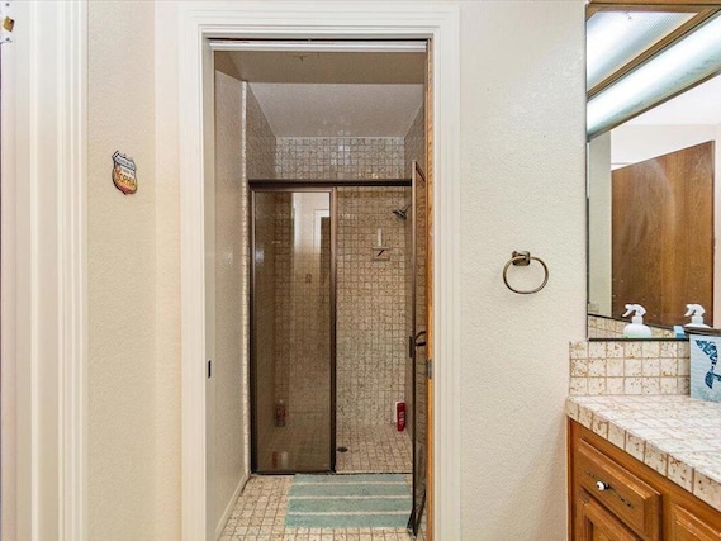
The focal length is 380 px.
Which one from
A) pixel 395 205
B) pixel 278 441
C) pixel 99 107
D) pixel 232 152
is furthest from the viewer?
pixel 395 205

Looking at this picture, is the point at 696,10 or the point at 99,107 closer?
the point at 99,107

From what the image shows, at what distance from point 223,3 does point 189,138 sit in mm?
491

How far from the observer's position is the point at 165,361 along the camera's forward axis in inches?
52.9

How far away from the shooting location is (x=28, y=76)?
846 mm

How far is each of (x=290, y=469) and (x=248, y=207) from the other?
70.5 inches

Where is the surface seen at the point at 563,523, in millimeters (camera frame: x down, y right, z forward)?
(907, 723, 1397)

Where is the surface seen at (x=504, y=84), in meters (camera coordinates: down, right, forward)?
(-0.67, 0.51, 1.39)

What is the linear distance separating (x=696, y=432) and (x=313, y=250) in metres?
2.32

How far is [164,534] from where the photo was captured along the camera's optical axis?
1340mm

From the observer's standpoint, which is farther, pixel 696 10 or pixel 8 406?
pixel 696 10

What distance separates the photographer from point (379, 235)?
351 cm

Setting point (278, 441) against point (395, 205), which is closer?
point (278, 441)

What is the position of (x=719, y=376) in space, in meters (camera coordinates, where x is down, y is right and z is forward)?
(0.35, 1.18, 1.31)

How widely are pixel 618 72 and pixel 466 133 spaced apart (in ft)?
2.12

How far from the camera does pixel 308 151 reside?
345 cm

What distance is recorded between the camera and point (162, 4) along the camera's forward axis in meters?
1.33

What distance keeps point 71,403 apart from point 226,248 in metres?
1.22

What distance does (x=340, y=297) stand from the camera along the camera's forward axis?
3.54m

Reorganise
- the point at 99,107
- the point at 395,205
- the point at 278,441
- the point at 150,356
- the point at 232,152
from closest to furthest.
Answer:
the point at 99,107 → the point at 150,356 → the point at 232,152 → the point at 278,441 → the point at 395,205

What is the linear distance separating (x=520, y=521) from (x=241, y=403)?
1.64m

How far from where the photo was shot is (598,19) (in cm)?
142

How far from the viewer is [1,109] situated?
0.81 m
